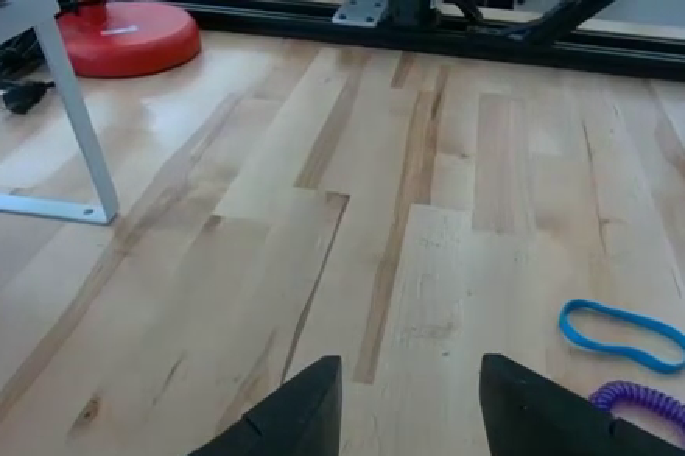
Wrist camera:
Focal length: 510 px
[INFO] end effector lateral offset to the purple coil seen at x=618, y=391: Right 4.5 inches
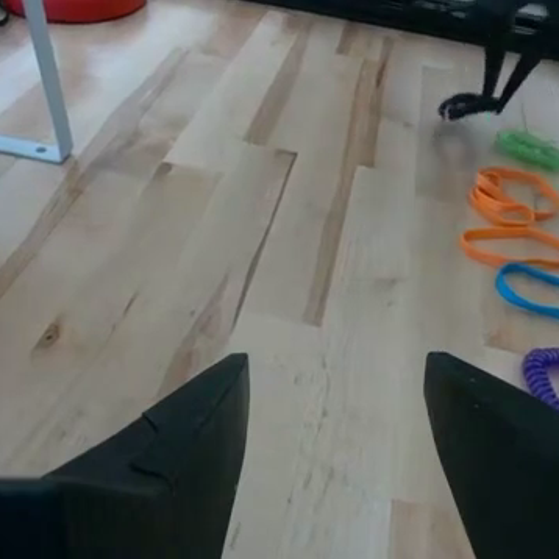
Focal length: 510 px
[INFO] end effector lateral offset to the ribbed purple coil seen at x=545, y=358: Right 4.7 inches
